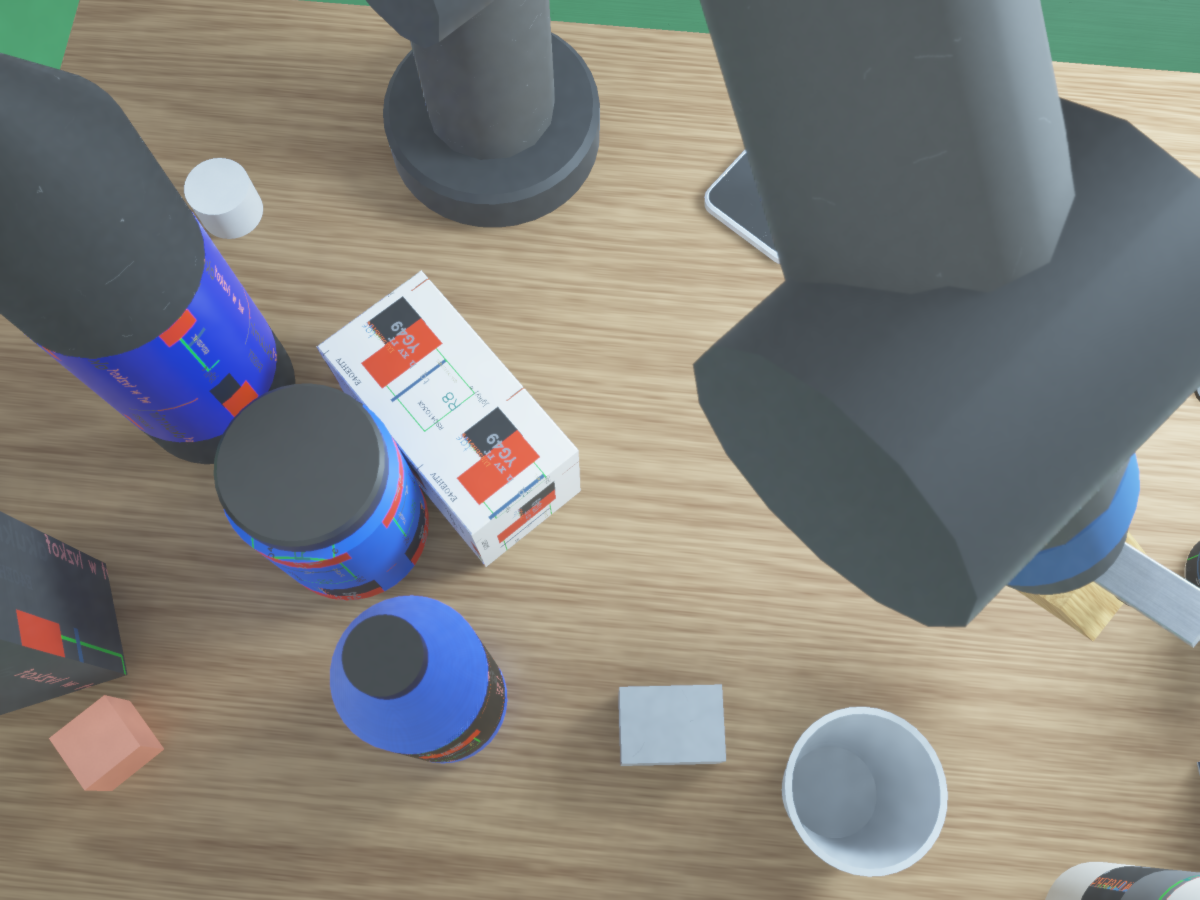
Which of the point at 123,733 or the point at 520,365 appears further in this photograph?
the point at 520,365

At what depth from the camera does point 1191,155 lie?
685mm

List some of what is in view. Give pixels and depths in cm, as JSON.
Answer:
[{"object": "block", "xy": [671, 725], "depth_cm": 54.8}, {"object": "jar", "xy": [321, 491], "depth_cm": 49.2}]

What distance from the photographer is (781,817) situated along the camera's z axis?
0.568 meters

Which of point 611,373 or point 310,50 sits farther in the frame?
point 310,50

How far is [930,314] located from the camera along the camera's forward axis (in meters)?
0.255

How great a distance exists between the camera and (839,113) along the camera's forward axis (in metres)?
0.246

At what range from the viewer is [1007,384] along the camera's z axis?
25.1 cm

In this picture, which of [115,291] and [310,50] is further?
[310,50]

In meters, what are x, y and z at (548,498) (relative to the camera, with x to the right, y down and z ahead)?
(-0.027, 0.025, 0.582)

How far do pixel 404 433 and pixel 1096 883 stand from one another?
1.268ft

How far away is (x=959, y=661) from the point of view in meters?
0.592

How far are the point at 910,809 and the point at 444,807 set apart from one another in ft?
0.750

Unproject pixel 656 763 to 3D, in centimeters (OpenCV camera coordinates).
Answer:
(2.8, 15.4, 55.2)

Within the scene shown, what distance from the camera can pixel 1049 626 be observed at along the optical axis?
0.597m

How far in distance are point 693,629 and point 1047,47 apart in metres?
0.391

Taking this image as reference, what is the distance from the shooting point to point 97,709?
55.1cm

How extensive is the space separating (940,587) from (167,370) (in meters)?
0.367
